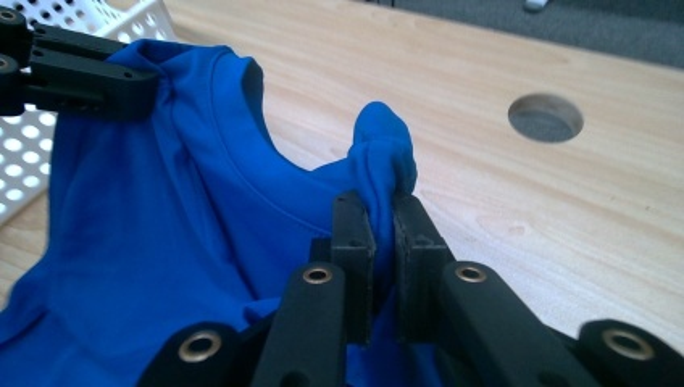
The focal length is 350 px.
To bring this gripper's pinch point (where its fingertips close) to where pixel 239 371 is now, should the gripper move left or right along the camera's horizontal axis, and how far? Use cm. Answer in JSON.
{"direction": "left", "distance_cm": 2.5}

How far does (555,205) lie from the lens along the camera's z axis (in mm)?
217

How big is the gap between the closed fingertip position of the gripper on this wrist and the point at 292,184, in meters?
0.030

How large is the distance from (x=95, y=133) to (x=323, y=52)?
0.225 m

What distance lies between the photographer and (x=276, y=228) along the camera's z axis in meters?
0.130

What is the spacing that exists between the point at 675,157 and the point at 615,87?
0.222ft

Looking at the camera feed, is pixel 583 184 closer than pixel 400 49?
Yes

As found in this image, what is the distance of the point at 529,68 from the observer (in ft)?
0.933

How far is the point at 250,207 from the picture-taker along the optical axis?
0.134m

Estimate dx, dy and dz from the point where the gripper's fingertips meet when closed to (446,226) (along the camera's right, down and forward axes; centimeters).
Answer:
(5.7, 1.4, 10.8)

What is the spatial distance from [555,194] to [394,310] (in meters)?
0.186

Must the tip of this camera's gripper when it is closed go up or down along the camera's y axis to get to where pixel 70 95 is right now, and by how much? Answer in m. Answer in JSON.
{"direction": "up", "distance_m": 0.038}

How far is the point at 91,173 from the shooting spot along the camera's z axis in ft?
0.552

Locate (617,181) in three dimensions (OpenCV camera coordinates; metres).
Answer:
(0.174, -0.008, 0.220)

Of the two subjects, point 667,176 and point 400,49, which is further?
point 400,49

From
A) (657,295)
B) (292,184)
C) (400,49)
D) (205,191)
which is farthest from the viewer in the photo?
(400,49)

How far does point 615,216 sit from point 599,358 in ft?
0.658

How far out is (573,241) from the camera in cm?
20.4

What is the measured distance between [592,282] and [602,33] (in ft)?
4.907

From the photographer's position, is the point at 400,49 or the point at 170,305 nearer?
the point at 170,305

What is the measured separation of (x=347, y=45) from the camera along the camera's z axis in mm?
335

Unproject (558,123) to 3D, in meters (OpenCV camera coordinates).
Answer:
(0.157, -0.050, 0.251)

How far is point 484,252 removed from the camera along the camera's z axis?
0.208 metres

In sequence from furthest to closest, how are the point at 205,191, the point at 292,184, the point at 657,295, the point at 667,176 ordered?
the point at 667,176 → the point at 657,295 → the point at 205,191 → the point at 292,184

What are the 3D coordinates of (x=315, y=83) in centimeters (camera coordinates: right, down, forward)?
(-2.3, -9.8, 31.2)

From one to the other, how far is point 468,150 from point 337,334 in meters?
0.221

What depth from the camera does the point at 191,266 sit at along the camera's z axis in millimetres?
172
